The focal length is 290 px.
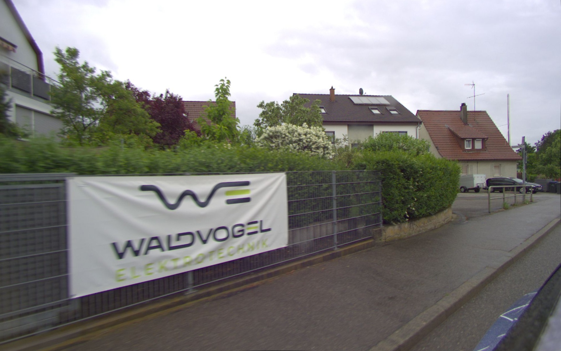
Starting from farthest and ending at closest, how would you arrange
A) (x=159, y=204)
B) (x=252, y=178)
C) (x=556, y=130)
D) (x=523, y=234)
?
(x=556, y=130) → (x=523, y=234) → (x=252, y=178) → (x=159, y=204)

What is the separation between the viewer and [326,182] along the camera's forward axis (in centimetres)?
543

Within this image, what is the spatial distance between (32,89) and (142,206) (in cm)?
1285

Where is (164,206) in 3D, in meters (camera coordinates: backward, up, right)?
(-2.97, -0.33, -1.15)

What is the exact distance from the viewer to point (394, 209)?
5.95 metres

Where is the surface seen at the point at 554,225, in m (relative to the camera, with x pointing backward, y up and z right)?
(-7.94, -1.41, 7.61)

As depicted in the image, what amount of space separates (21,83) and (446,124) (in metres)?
38.2

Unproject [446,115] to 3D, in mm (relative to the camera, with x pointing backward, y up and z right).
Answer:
(-35477, 6636, 20768)

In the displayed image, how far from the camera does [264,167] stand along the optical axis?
448 centimetres

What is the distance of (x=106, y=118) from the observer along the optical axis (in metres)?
10.9

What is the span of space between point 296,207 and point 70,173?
317cm

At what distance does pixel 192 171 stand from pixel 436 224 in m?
6.38

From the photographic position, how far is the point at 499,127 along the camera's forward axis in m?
35.2

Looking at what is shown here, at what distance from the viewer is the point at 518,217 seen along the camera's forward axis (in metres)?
9.45

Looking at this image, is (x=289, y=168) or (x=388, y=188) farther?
(x=388, y=188)

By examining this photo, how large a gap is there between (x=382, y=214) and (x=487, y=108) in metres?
40.7

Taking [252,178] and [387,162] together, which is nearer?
[252,178]

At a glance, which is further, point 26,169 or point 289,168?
point 289,168

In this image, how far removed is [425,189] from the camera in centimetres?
651

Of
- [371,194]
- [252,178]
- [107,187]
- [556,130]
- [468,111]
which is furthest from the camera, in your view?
[556,130]

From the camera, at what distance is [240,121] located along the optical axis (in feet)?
27.9

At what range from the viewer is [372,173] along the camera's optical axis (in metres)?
6.17

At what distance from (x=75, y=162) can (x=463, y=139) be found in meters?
37.8
